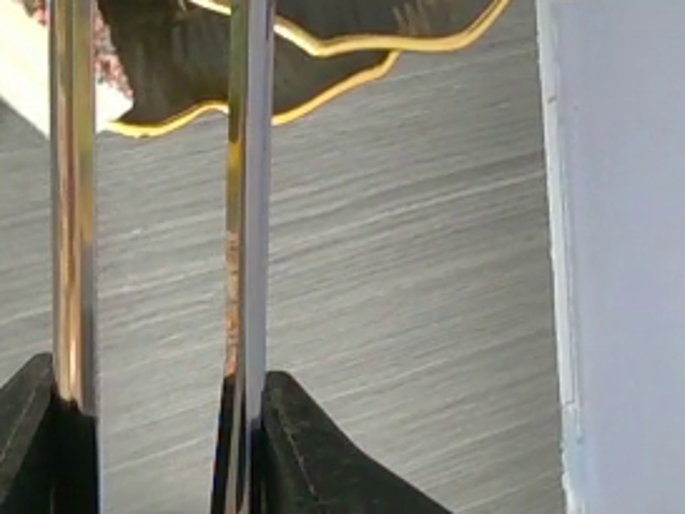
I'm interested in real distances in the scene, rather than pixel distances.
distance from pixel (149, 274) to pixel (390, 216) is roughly 10.2 centimetres
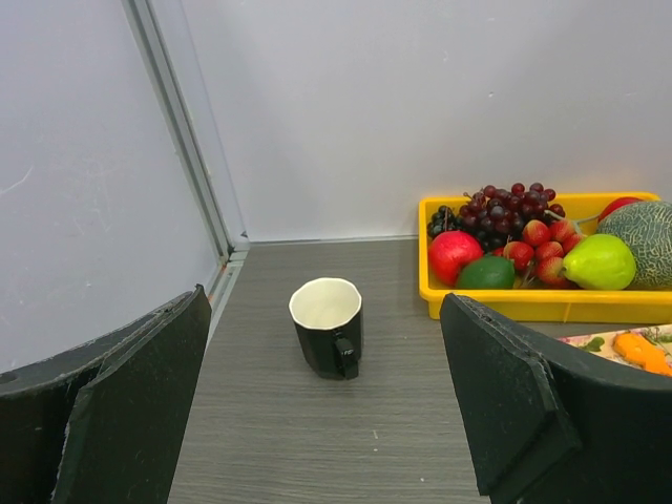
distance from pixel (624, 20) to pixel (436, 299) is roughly 44.2 centimetres
